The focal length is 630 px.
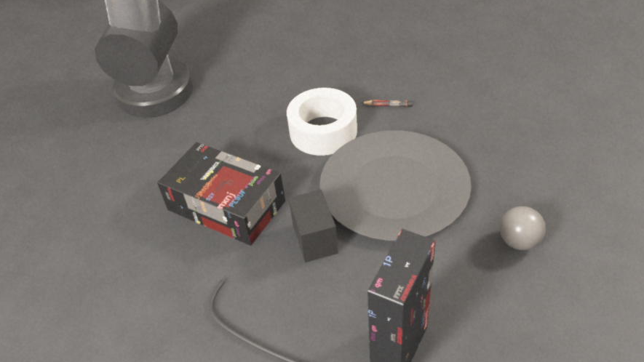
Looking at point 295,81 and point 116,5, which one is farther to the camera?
point 295,81

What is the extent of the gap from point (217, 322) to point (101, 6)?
88.5 cm

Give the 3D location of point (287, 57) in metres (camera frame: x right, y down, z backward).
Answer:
(-0.067, -0.239, -1.220)

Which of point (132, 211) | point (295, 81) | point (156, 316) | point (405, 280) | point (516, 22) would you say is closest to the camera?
point (405, 280)

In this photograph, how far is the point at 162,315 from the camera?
844mm

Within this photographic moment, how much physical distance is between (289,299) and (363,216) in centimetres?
16.8

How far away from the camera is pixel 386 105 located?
1.095m

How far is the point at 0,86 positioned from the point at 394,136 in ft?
2.536

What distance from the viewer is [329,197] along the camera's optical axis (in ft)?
3.111

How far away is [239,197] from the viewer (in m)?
0.893

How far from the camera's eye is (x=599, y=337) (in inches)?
30.62

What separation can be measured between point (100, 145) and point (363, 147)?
45.3cm

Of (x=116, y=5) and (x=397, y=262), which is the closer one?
(x=397, y=262)

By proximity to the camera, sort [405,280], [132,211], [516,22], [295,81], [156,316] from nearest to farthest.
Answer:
[405,280] → [156,316] → [132,211] → [295,81] → [516,22]

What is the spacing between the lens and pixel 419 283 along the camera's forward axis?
2.175 feet

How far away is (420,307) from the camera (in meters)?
0.716

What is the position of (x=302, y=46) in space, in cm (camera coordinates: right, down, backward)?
(-3.9, -26.5, -124.1)

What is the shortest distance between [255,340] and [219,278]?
11.3 centimetres

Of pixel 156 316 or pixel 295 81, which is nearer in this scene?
pixel 156 316

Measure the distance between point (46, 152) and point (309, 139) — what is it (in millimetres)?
459

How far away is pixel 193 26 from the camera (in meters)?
1.317

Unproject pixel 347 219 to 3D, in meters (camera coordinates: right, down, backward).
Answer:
(0.037, 0.056, -0.916)

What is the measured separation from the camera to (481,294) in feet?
2.729
